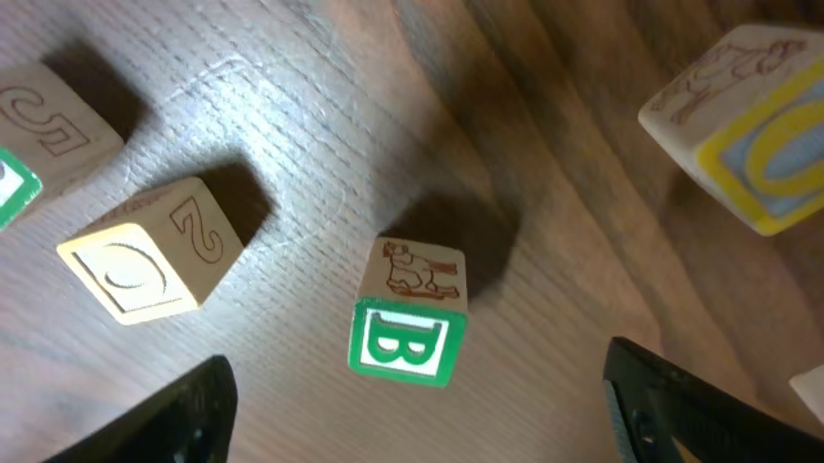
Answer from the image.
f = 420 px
Find the offset of the block near 152,255 from the fingertip point, expressed in the gripper frame. Give it in meters. Left 0.068m, then up 0.019m, then forward 0.025m.
What advance is still needed to bring the fingertips level with the wooden cube near 734,117? Give it in meters. 0.009m.
Which horizontal and vertical shift centers the end effector on the wooden cube near 734,117? Give it in meters. Right 0.062m, then up 0.058m.
